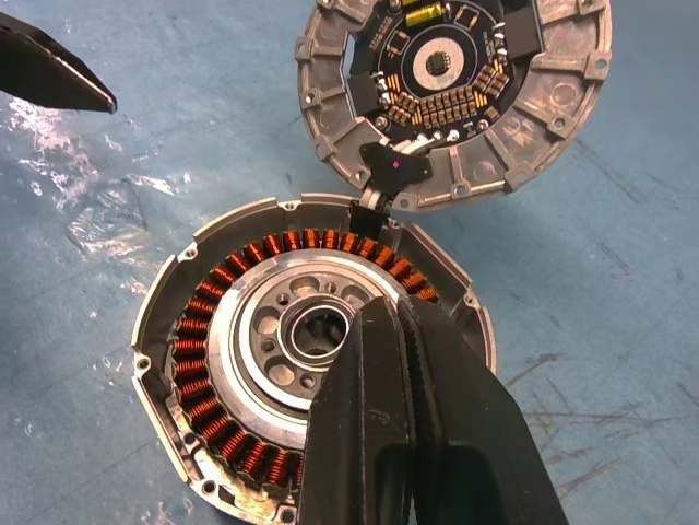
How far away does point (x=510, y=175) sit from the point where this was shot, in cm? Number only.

11.9

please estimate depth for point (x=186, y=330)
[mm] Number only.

117

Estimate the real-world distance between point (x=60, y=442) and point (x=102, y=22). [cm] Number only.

25.1

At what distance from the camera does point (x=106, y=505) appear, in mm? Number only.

119

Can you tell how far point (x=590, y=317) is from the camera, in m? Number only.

0.157

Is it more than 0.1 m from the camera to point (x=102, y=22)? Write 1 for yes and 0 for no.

1

